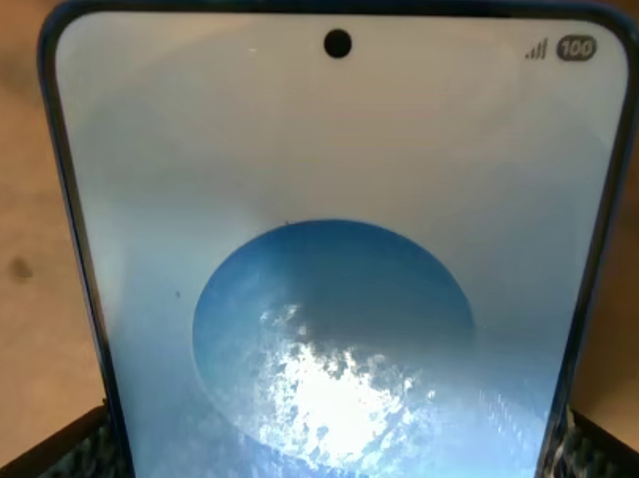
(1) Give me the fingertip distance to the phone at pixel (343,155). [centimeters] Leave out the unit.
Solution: 5.5
